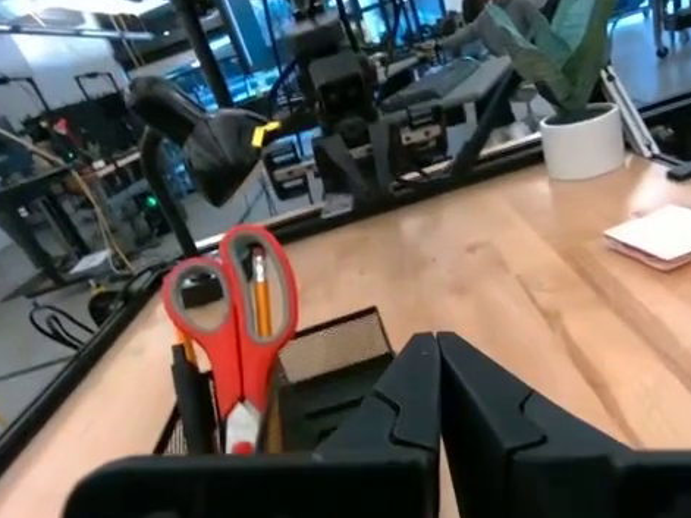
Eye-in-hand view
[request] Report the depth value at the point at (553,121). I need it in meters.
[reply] Roughly 0.607 m from the viewpoint.
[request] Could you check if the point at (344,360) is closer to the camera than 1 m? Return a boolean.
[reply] True
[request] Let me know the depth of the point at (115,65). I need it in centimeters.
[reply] About 480.1 cm from the camera.
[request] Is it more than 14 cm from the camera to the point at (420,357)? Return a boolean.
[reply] False
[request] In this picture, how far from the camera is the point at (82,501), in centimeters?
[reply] 3.7 cm or so.
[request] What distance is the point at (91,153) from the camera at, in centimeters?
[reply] Estimated at 431.2 cm.
